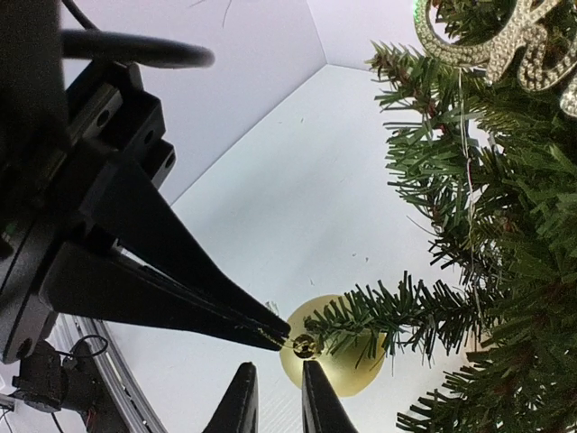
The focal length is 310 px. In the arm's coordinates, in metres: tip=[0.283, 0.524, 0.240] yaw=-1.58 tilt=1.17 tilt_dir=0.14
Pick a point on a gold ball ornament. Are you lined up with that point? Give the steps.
Gold ball ornament: at (347, 379)
Spot straight below the gripper: (361, 406)
Error right in the picture ≈ 0.017 m (measured in the arm's xy plane; from this camera angle, the point appears left of the landing spot)
Error up in the picture ≈ 0.001 m
Picture right, in the arm's axes = (cos(yaw), sin(yaw)) = (cos(-1.58), sin(-1.58)) = (-0.009, -1.000)
Picture up, in the arm's axes = (-sin(yaw), cos(yaw)) = (1.000, -0.009)
Move = error right * picture right + error up * picture up = 0.017 * (-0.009, -1.000) + 0.001 * (1.000, -0.009) = (0.001, -0.017) m
Target = tip + move = (0.283, 0.524) + (0.001, -0.017) = (0.284, 0.507) m
Distance to move = sqrt(0.001^2 + (-0.017)^2) = 0.017 m
Lined up (within 0.02 m)? 0.017 < 0.02, so yes
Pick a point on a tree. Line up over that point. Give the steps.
Tree: at (427, 157)
Spot straight below the gripper: (361, 406)
Error right in the picture ≈ 0.061 m
Error up in the picture ≈ 0.058 m
Picture right, in the arm's axes = (cos(yaw), sin(yaw)) = (cos(-1.58), sin(-1.58)) = (-0.009, -1.000)
Picture up, in the arm's axes = (-sin(yaw), cos(yaw)) = (1.000, -0.009)
Move = error right * picture right + error up * picture up = 0.061 * (-0.009, -1.000) + 0.058 * (1.000, -0.009) = (0.057, -0.062) m
Target = tip + move = (0.283, 0.524) + (0.057, -0.062) = (0.340, 0.462) m
Distance to move = sqrt(0.057^2 + (-0.062)^2) = 0.084 m
Lined up before moving (within 0.02 m)? 0.084 >= 0.02, so no
